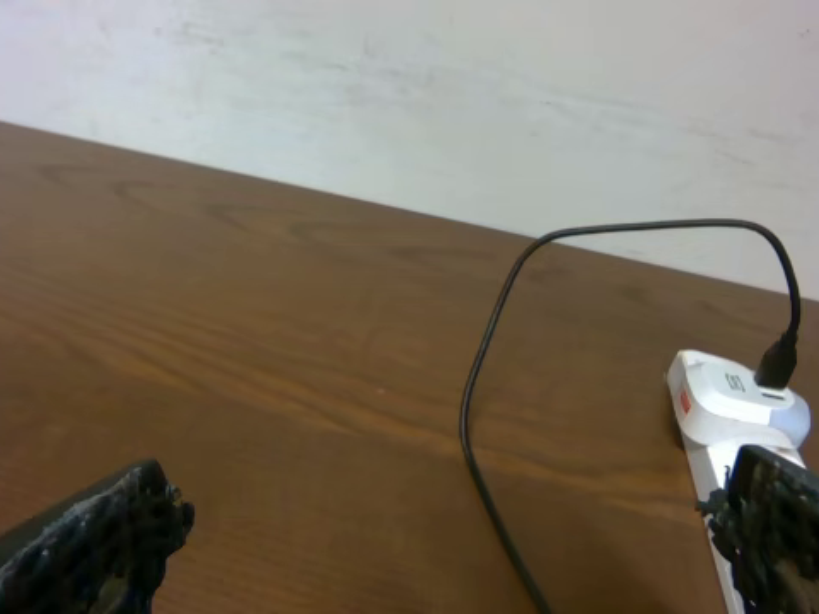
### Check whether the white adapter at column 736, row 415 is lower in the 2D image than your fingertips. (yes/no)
No

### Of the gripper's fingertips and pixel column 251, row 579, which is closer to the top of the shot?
The gripper's fingertips

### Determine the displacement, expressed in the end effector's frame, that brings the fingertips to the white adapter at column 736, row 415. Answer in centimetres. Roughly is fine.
17 cm right, 12 cm down and 19 cm forward

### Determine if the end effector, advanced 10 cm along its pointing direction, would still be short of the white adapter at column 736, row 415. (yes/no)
Yes

